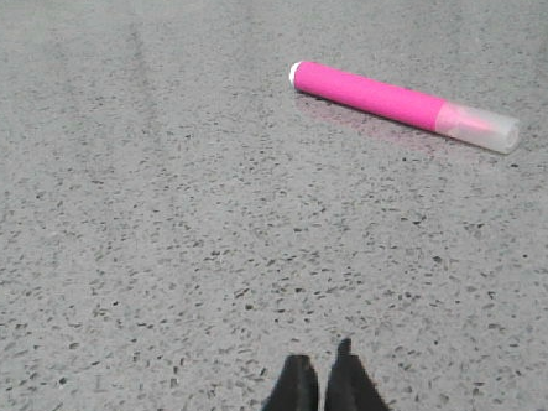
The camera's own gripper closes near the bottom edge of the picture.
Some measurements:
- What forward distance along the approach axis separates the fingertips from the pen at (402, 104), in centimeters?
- 19.4 centimeters
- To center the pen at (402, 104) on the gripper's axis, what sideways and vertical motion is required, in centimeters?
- right 4.1 centimeters, then up 2.4 centimeters
